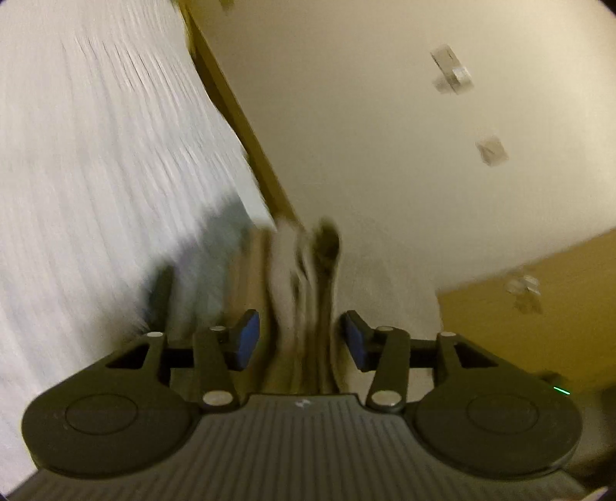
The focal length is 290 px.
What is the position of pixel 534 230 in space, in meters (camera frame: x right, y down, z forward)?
(0.935, -0.072, 0.904)

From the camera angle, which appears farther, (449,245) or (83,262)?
(449,245)

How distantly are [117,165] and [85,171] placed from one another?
0.151 feet

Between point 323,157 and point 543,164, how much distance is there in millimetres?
955

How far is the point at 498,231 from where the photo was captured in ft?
3.248

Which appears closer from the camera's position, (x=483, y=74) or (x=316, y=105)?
(x=483, y=74)

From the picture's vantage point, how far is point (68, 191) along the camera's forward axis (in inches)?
9.70

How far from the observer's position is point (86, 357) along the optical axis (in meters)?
0.221

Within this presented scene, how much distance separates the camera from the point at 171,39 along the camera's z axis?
41.8 centimetres

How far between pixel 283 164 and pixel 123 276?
47.30 inches

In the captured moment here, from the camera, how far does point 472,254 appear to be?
1082 millimetres

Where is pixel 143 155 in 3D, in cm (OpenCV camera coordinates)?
(-21.5, -12.5, 33.3)

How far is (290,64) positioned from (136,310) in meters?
1.276

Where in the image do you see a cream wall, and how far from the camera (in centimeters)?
(365, 134), 113.2 centimeters

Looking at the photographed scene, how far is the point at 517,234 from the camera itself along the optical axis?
3.113ft

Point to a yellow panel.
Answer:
(538, 327)

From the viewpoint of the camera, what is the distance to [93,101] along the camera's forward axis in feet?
0.928

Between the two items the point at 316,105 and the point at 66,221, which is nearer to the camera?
the point at 66,221

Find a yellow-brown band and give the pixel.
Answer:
(235, 111)

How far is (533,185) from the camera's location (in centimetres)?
84.7
